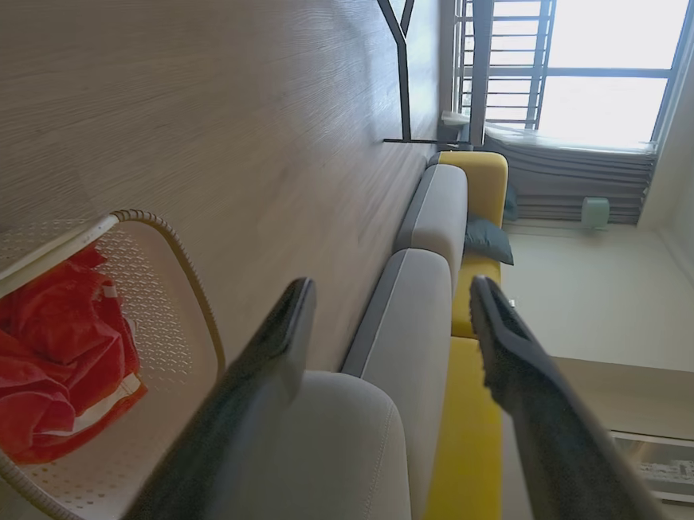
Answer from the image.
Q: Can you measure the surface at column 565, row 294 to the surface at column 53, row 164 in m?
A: Close to 3.13 m.
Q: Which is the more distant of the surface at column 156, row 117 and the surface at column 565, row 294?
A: That would be the surface at column 565, row 294.
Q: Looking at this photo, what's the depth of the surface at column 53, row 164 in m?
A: Looks like 0.48 m.
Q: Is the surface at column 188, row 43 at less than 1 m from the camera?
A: Yes.
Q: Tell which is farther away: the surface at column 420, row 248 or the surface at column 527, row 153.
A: It would be the surface at column 527, row 153.
